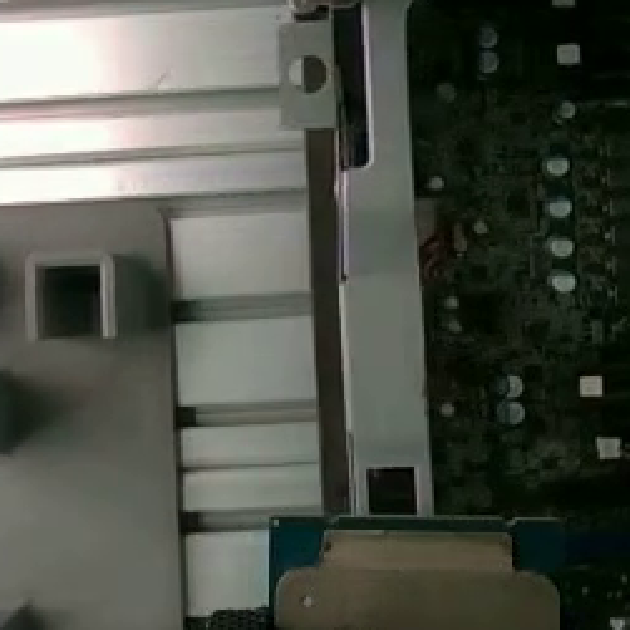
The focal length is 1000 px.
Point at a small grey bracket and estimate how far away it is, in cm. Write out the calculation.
Location: (304, 43)
Edge pixels: (308, 21), (308, 129)
Size in pixels = 129 - 21 = 108 px
True size: about 2.5 cm
Distance = focal length * true size / size in pixels = 1000 * 2.5 / 108 = 23.1 cm
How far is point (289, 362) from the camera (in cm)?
37.8
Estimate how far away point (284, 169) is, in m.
0.381
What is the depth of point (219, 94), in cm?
38.2
